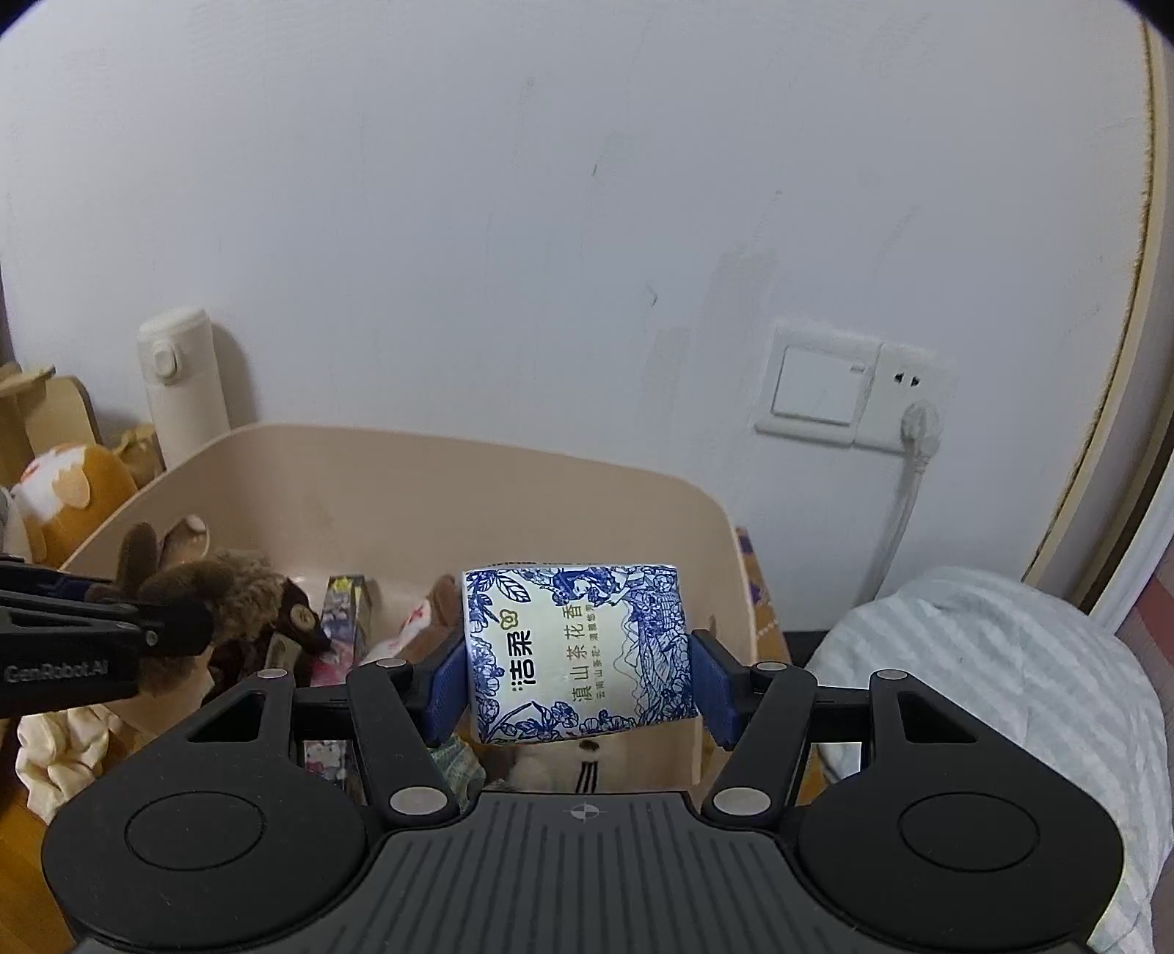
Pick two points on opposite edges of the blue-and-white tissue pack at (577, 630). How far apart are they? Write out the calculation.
Real size ≈ 4.4 cm
Opposite edges: (573, 564), (585, 739)
Size in the image = √((585 − 573)² + (739 − 564)²) = 175 px
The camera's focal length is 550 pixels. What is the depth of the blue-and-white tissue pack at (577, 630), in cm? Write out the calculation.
Depth = focal length × real size / size in the image = 550 × 4.4 / 175 = 13.8 cm
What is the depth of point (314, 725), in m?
0.083
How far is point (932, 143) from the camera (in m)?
0.268
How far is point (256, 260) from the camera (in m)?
0.332
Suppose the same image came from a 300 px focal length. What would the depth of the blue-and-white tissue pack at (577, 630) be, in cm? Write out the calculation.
Depth = focal length × real size / size in the image = 300 × 4.4 / 175 = 7.5 cm
